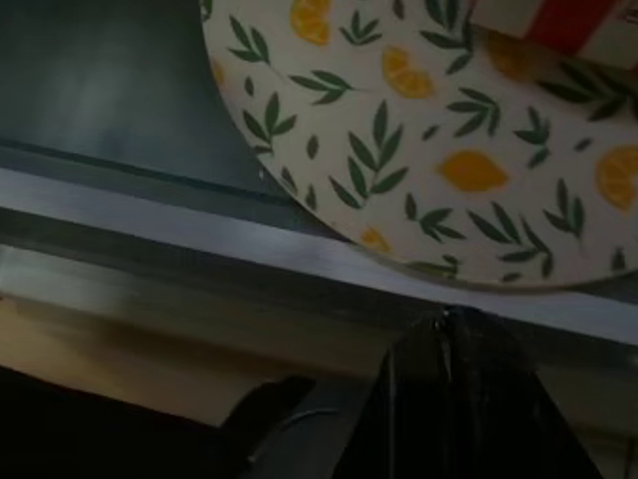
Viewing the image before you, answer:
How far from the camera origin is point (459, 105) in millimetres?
178

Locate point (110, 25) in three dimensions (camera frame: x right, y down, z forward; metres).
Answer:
(-0.056, -0.058, 0.206)

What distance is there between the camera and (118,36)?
0.205m

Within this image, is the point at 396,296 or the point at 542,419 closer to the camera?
the point at 542,419

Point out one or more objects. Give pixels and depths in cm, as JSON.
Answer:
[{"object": "lemon-patterned plate", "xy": [407, 95], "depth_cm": 18.0}]

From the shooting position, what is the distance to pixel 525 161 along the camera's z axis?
0.572 ft

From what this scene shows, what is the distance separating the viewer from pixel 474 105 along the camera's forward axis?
178 millimetres

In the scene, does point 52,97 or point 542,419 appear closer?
point 542,419

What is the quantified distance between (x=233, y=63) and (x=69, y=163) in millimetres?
52

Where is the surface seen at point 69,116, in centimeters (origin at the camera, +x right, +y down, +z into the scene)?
(-6.6, -3.3, 20.3)

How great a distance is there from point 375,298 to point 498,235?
0.110 ft

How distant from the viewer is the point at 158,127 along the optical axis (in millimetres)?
199

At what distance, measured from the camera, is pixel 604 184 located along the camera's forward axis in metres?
0.171

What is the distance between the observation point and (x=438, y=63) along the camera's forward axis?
0.593 feet

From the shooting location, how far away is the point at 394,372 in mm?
91

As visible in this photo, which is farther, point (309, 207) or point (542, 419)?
point (309, 207)

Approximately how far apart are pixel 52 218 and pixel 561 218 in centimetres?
12.3

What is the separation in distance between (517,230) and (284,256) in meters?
0.055
